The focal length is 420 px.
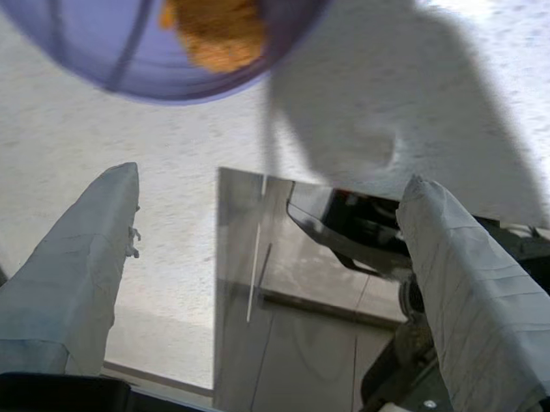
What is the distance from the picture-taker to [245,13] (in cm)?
21.3

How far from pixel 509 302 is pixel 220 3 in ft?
0.617

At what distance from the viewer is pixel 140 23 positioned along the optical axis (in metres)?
0.223

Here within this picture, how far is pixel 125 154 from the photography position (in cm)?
28.7

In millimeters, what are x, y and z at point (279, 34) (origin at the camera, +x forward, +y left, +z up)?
(217, -1, 88)

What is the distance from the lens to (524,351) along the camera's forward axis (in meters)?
0.078

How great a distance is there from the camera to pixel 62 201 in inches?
12.95

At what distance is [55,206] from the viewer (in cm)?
33.4

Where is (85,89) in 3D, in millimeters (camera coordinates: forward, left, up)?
(262, 124, 76)

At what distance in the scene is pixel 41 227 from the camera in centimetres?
35.4

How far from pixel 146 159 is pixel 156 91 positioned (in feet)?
0.218

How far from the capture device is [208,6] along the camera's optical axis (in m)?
0.212

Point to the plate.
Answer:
[105, 31]
